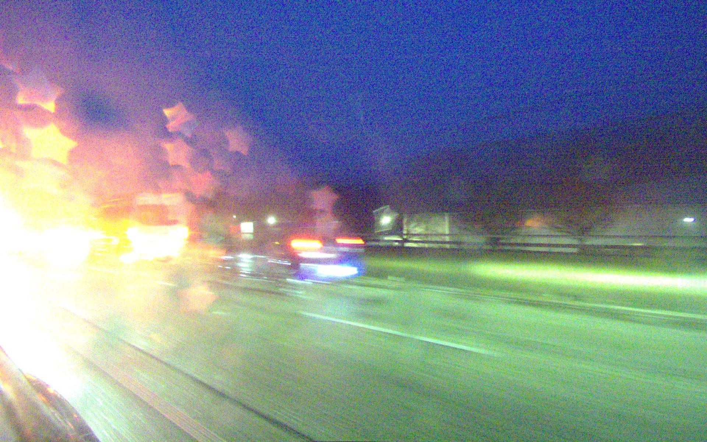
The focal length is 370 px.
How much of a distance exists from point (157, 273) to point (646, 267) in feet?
42.9

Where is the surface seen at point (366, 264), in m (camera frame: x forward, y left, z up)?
(7.62, -0.37, -0.90)

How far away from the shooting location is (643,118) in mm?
9157

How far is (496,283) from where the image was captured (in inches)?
292

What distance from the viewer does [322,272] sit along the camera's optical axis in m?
6.97

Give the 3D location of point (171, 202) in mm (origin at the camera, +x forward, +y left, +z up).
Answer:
(13488, 6487, 636)

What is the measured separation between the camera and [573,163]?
1153 inches

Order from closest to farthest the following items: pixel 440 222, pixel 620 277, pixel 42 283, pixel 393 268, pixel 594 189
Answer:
pixel 620 277, pixel 393 268, pixel 42 283, pixel 594 189, pixel 440 222

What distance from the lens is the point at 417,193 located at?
42217 mm

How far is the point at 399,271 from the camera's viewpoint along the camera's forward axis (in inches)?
353

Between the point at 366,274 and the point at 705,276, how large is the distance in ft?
17.8

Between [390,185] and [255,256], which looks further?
[390,185]

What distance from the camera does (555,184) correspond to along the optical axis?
29436 millimetres

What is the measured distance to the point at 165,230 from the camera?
42.9 ft

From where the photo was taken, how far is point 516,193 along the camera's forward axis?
32926 millimetres

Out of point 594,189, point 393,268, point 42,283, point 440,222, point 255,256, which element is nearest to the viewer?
point 255,256

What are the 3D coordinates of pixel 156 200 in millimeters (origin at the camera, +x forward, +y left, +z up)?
(13084, 6833, 667)

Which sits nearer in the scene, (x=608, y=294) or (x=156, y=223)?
(x=608, y=294)

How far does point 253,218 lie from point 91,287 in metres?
67.1

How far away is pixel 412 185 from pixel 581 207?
1659 centimetres

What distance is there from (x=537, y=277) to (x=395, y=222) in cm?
3664

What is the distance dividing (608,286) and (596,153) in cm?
2783

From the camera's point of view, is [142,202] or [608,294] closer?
[608,294]
